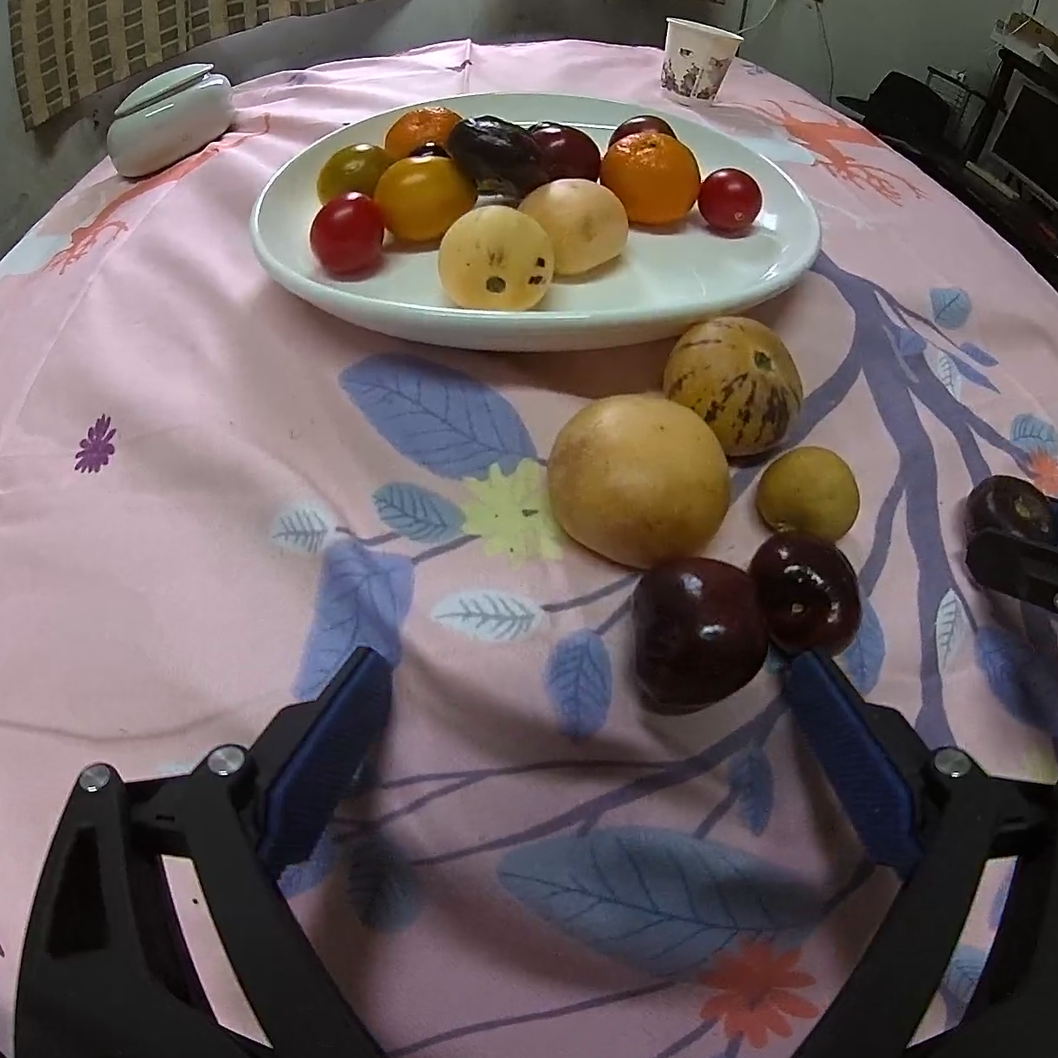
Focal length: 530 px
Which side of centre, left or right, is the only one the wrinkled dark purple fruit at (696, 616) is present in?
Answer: Right.
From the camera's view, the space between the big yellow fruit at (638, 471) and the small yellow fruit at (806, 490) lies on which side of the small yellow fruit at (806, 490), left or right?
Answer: Left.
